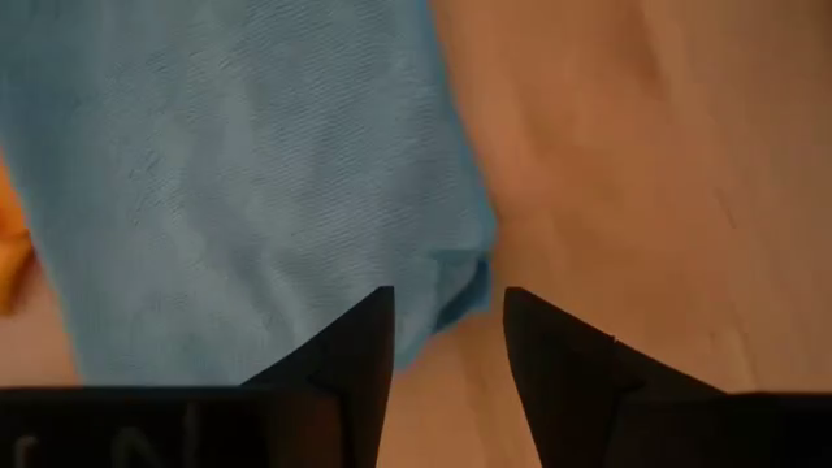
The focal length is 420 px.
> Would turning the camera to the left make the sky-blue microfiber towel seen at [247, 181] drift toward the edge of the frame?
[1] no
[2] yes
[1]
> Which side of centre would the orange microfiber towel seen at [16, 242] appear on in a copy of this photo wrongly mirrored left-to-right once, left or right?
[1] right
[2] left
[1]
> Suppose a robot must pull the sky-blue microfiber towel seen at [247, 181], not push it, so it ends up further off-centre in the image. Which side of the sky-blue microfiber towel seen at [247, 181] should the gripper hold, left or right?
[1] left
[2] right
[1]
